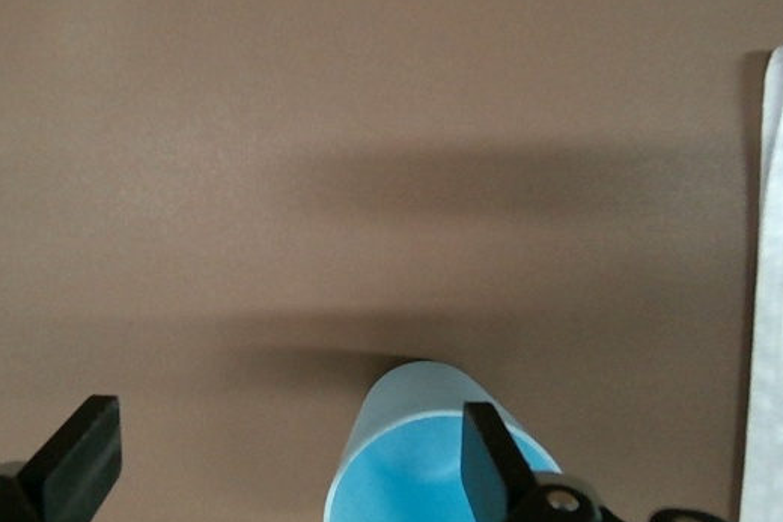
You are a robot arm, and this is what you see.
> Specify the displacement of the fingertips to the cup near (431,480), resolved along the gripper's left-right, up-down and forward-back axes. I need it in centimetres. Reply in plain English.
Using the gripper's own axes, the move from the fingertips to the cup near (431,480) is 5.5 centimeters right, 6.5 centimeters down and 8.6 centimeters forward.
> What move in the plane normal to the approach direction makes the tool tip face the cloth near (774,291) head-on, in centimetres? Reply in plain English.
In the wrist camera view, aligning the jaws with the cloth near (774,291) takes a move of 19.7 centimeters right and 2.1 centimeters up.
> How far in front of the end effector tip, along its axis, is the cloth near (774,291), in centimetres? Reply in plain English.
The approach-axis offset between the TCP and the cloth near (774,291) is 8.0 centimeters.
